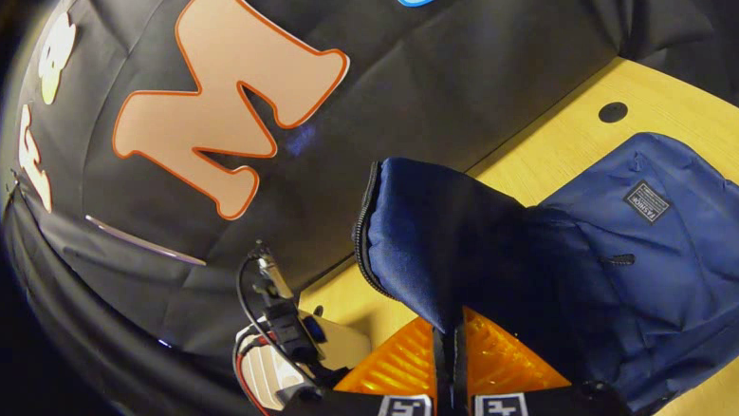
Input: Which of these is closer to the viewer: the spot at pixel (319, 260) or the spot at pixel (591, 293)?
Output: Weighing the spot at pixel (319, 260) against the spot at pixel (591, 293) for camera distance, the nearer is the spot at pixel (591, 293).
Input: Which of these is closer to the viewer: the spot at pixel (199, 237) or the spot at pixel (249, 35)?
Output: Weighing the spot at pixel (199, 237) against the spot at pixel (249, 35) for camera distance, the nearer is the spot at pixel (249, 35).
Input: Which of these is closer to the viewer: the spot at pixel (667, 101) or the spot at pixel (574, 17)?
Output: Weighing the spot at pixel (667, 101) against the spot at pixel (574, 17) for camera distance, the nearer is the spot at pixel (667, 101).
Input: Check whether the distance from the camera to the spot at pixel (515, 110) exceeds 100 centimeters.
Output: Nope
